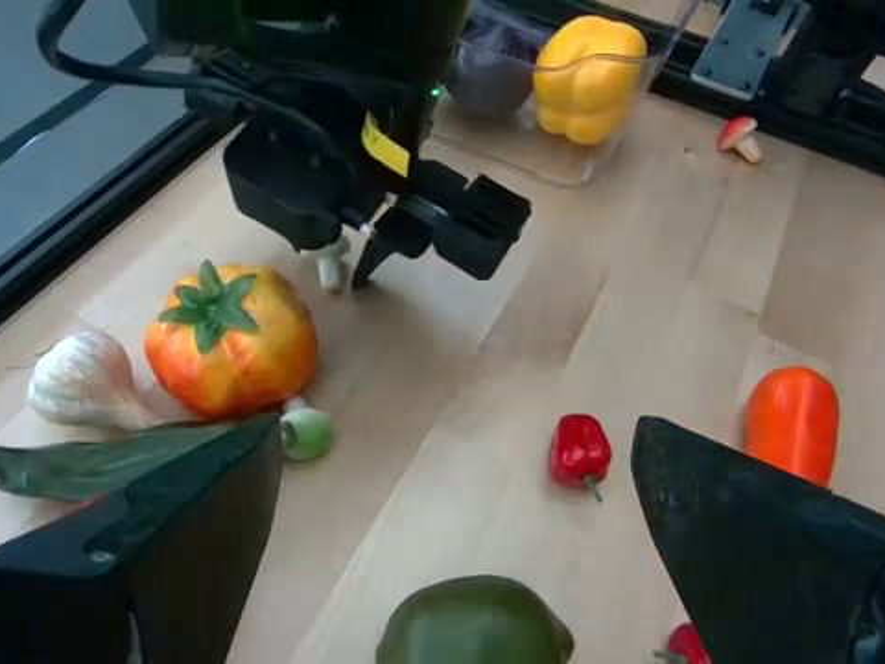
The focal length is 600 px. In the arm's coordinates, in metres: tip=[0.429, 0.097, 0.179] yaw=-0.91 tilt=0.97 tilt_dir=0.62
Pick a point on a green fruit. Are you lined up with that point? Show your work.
Green fruit: at (476, 618)
Going straight down, the gripper lands at: (418, 612)
Offset right in the picture ≈ 0.022 m
Offset up in the picture ≈ -0.003 m
Picture right, in the arm's axes = (cos(yaw), sin(yaw)) = (cos(-0.91), sin(-0.91)) = (0.614, -0.790)
Picture up, in the arm's axes = (-sin(yaw), cos(yaw)) = (0.790, 0.614)
Move = offset right · picture right + offset up · picture up = 0.022 · (0.614, -0.790) + (-0.003) · (0.790, 0.614) = (0.011, -0.019) m
Goal = tip + move = (0.429, 0.097) + (0.011, -0.019) = (0.440, 0.078) m
Length of the move = √(0.011² + (-0.019)²) = 0.022 m
Lined up (within 0.02 m)? 0.022 ≥ 0.02, so no
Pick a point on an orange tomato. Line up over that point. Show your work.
Orange tomato: at (229, 342)
Going straight down, the gripper lands at: (418, 612)
Offset right in the picture ≈ -0.086 m
Offset up in the picture ≈ 0.108 m
Picture right, in the arm's axes = (cos(yaw), sin(yaw)) = (cos(-0.91), sin(-0.91)) = (0.614, -0.790)
Picture up, in the arm's axes = (-sin(yaw), cos(yaw)) = (0.790, 0.614)
Move = offset right · picture right + offset up · picture up = -0.086 · (0.614, -0.790) + 0.108 · (0.790, 0.614) = (0.033, 0.134) m
Goal = tip + move = (0.429, 0.097) + (0.033, 0.134) = (0.462, 0.231) m
Length of the move = √(0.033² + 0.134²) = 0.138 m
Lined up to begin with (within 0.02 m)? 0.138 ≥ 0.02, so no
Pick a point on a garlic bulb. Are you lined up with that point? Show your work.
Garlic bulb: at (82, 377)
Going straight down, the gripper lands at: (418, 612)
Offset right in the picture ≈ -0.157 m
Offset up in the picture ≈ 0.101 m
Picture right, in the arm's axes = (cos(yaw), sin(yaw)) = (cos(-0.91), sin(-0.91)) = (0.614, -0.790)
Picture up, in the arm's axes = (-sin(yaw), cos(yaw)) = (0.790, 0.614)
Move = offset right · picture right + offset up · picture up = -0.157 · (0.614, -0.790) + 0.101 · (0.790, 0.614) = (-0.017, 0.186) m
Goal = tip + move = (0.429, 0.097) + (-0.017, 0.186) = (0.412, 0.283) m
Length of the move = √((-0.017)² + 0.186²) = 0.187 m
Lined up (within 0.02 m)? 0.187 ≥ 0.02, so no
